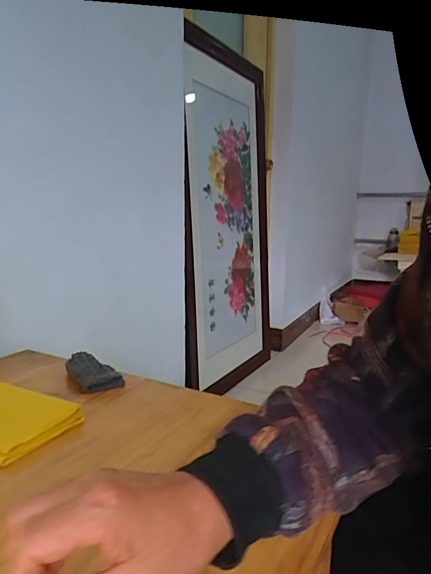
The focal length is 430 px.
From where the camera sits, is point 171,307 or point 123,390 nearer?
point 123,390

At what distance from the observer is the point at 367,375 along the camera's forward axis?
1.097 feet

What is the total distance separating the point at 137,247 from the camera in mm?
1269

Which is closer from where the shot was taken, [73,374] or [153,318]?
[73,374]

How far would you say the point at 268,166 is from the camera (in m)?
2.056

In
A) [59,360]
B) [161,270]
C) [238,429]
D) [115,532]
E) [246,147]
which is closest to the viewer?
[115,532]

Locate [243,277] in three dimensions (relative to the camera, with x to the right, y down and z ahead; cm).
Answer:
(12.1, -4.3, 188.0)

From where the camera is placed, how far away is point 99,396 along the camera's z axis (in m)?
0.651

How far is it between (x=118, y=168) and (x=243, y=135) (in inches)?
39.23

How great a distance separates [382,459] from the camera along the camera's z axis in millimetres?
338

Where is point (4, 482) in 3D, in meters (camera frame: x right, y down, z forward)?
(-0.218, 0.202, 0.447)

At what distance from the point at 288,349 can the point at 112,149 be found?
61.03 inches

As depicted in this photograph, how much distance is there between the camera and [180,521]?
23.8cm

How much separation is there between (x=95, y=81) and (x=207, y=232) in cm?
101.3

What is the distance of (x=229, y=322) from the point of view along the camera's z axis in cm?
178.7

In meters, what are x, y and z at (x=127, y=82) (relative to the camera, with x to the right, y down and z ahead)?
(-0.168, -0.391, 0.827)

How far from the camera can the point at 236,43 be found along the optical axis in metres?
1.824

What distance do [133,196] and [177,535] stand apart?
3.233 ft

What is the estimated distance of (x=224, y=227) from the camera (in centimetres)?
175.0

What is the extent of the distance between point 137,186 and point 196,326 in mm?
636

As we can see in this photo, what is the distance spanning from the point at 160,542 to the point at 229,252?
1597 millimetres

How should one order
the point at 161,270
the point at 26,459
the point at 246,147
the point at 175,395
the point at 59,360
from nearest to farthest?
the point at 26,459 → the point at 175,395 → the point at 59,360 → the point at 161,270 → the point at 246,147

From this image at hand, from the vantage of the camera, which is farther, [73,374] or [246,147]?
[246,147]
